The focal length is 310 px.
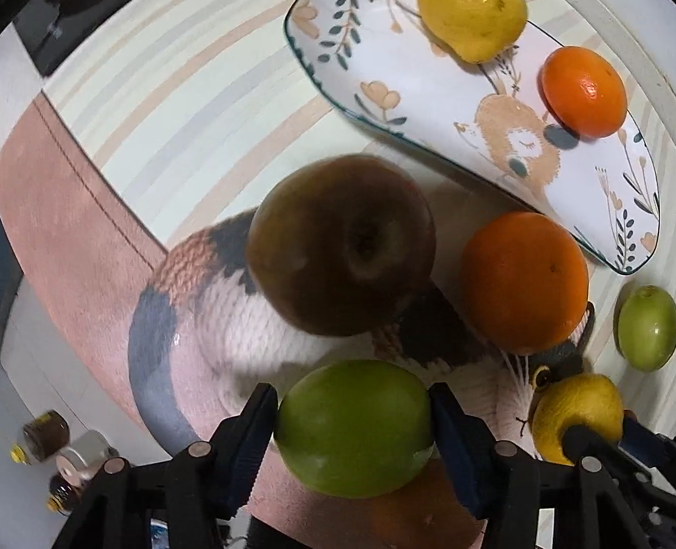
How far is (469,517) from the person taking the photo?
0.297 ft

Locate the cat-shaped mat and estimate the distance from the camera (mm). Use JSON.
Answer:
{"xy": [227, 317], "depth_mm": 133}

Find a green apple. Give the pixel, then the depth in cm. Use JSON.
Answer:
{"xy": [353, 430], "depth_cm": 8.8}

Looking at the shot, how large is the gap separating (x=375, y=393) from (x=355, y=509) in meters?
0.096

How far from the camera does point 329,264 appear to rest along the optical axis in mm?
82

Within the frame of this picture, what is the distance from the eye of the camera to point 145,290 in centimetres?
13.0

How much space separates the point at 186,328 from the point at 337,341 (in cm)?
7.1

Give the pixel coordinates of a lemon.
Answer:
(472, 9)

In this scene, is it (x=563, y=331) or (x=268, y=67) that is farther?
(x=268, y=67)

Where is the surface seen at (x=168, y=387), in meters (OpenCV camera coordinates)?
(-0.085, 0.053, 0.128)

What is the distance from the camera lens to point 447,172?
14.5 centimetres

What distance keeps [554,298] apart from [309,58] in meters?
0.145

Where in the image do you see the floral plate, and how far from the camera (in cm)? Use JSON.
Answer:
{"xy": [448, 96], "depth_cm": 14.0}

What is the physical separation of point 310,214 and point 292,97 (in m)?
0.097

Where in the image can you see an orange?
[585,90]

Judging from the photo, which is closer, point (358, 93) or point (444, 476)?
point (444, 476)

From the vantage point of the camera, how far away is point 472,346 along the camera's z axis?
0.467 ft

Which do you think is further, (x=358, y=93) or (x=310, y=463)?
(x=358, y=93)

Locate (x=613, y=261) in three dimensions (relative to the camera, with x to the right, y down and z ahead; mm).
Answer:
(159, -13, 127)

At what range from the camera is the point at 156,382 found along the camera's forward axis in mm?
128

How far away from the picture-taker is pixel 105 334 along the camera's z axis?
12.6cm

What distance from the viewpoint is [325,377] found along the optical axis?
10.1 cm

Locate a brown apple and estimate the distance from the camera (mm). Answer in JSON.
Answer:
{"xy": [342, 244], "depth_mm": 83}
